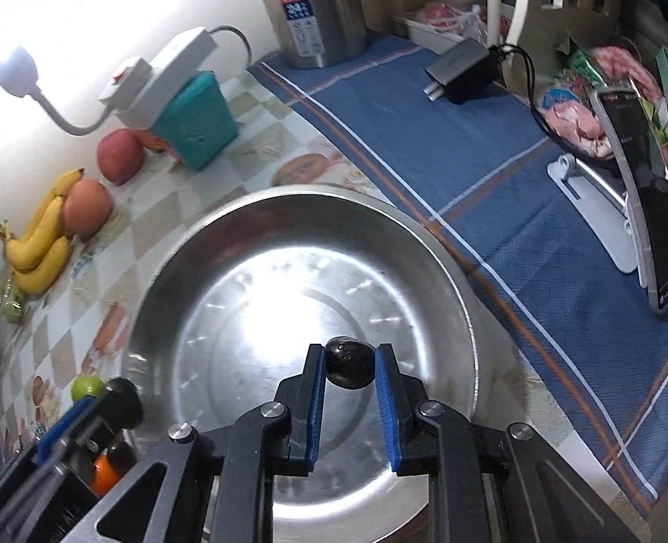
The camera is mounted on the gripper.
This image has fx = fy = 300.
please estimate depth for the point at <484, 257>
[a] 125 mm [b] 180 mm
[b]
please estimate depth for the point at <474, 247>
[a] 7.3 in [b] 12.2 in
[a]
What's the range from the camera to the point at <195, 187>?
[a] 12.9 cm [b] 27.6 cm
[b]
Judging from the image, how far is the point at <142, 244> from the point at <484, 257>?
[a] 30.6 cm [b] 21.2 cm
[a]
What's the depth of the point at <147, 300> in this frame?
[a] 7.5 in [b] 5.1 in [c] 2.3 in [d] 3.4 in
[a]
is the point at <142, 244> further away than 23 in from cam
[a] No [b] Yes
[a]
